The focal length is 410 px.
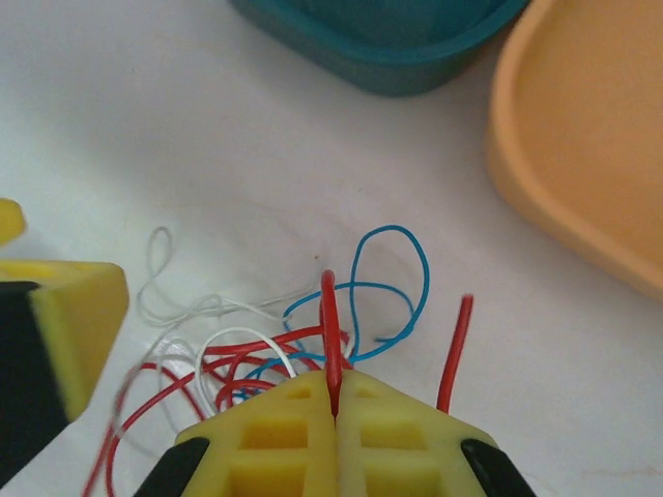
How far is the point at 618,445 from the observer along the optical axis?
0.188 meters

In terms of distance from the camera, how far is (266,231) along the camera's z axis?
0.696ft

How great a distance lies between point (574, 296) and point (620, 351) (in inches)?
1.27

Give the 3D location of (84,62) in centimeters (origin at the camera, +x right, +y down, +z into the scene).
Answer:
(-13.9, -10.5, 22.8)

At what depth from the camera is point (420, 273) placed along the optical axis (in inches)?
7.92

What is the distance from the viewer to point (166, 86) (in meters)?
0.221

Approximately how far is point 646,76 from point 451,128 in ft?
0.294

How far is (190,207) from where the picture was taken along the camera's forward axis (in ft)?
0.715

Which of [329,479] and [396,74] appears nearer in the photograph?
[329,479]

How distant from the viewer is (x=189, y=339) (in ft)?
0.710

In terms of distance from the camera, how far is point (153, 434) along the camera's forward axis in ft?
0.715

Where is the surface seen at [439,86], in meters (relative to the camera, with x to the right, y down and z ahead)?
(0.052, -0.076, 0.191)

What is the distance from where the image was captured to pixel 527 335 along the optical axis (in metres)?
0.194

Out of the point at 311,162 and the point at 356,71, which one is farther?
the point at 311,162

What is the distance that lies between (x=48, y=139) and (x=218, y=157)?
0.103 m

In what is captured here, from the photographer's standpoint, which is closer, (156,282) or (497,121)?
(497,121)

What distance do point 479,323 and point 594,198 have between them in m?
0.079

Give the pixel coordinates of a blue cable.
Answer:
(409, 281)
